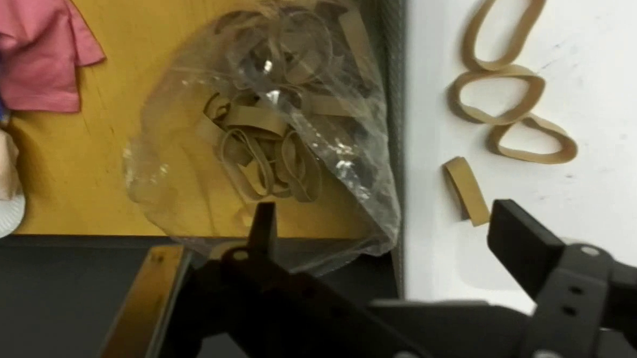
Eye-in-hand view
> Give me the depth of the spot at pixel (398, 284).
~35.7 cm
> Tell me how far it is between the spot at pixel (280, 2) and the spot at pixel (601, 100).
~20.4 cm
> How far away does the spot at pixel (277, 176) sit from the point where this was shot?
~28.3 cm
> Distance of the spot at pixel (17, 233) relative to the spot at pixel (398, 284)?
~55.4 cm
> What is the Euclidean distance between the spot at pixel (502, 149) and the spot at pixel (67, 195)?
~52.8 cm
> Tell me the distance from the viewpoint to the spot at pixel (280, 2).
~24.5 cm
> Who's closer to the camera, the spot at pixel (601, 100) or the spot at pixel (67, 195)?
the spot at pixel (601, 100)
